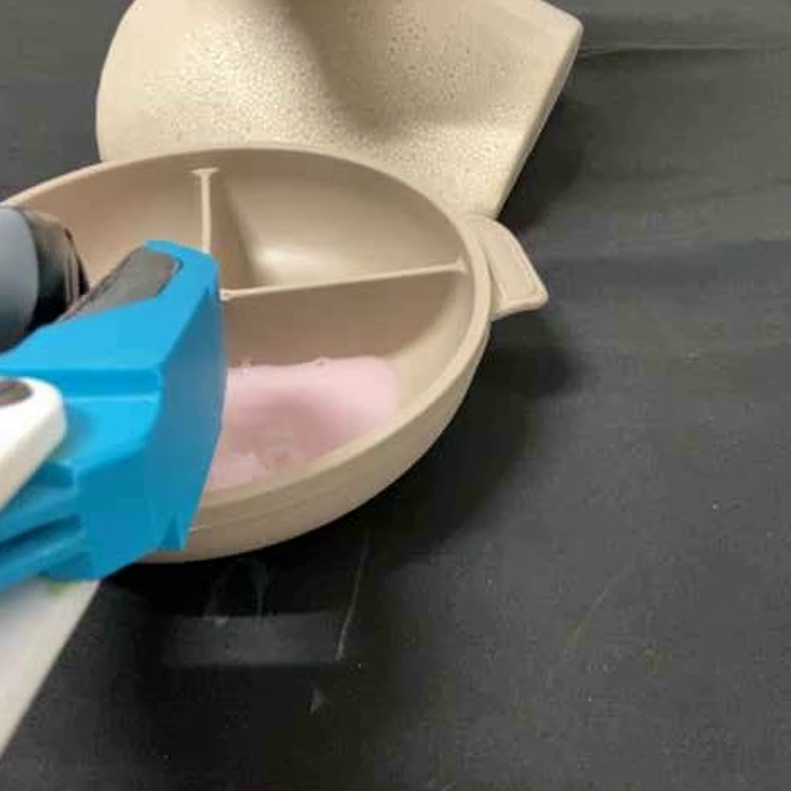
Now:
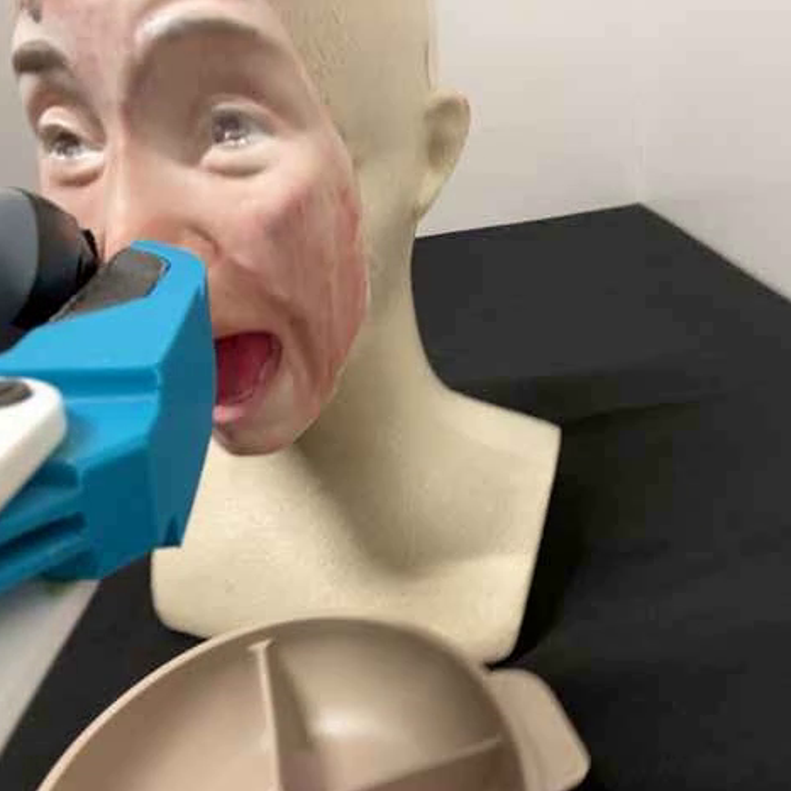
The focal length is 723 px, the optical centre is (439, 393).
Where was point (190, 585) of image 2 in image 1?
[138, 128]
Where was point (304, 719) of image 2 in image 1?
[247, 246]
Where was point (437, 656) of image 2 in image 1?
[401, 195]
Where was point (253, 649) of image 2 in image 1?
[196, 174]
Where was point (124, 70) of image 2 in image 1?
out of view
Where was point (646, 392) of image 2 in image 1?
[687, 36]
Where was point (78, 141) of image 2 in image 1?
out of view
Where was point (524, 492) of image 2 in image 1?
[529, 63]
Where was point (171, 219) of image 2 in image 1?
out of view
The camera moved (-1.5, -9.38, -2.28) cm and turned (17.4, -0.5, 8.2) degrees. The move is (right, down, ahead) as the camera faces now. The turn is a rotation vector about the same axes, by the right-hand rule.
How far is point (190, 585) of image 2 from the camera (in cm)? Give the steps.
Same point in image 1: (138, 128)
Lens distortion: small
Without the rotation = (138, 128) rotated by (-17.4, 0.5, -8.2) degrees = (143, 400)
Shift in y = 400 − 585 = -185 px
Pixels from centre = 400 − 393 = 7 px
Depth = (focal length × move down − pixels from centre × move ahead) / shift = (723 × (-9.38) − 7 × (-2.28)) / (-185) = (-6781.74 − (-15.96)) / (-185) = -6765.78 / (-185) = 36.6 cm
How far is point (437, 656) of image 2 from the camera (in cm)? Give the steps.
Same point in image 1: (401, 195)
Lens distortion: small
Without the rotation = (401, 195) rotated by (-17.4, 0.5, -8.2) degrees = (397, 425)
Shift in y = 425 − 656 = -231 px
Pixels from centre = 425 − 393 = 32 px
Depth = (focal length × move down − pixels from centre × move ahead) / shift = (723 × (-9.38) − 32 × (-2.28)) / (-231) = (-6781.74 − (-72.96)) / (-231) = -6708.78 / (-231) = 29.0 cm
